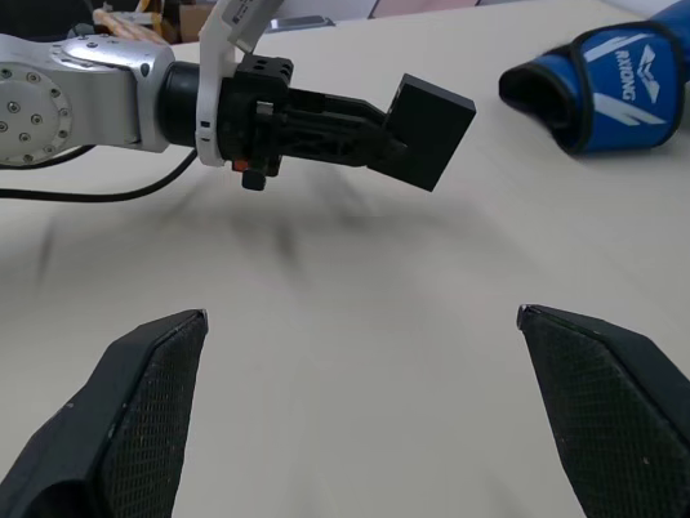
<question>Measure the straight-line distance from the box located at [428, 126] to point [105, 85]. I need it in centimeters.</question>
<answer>That's roughly 17.4 centimetres.</answer>
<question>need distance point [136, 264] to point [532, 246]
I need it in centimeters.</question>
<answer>Roughly 24.6 centimetres in a straight line.</answer>
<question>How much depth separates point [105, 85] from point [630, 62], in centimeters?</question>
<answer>The gap is 13.3 centimetres.</answer>
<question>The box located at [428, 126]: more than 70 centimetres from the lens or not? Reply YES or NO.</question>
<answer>NO.</answer>
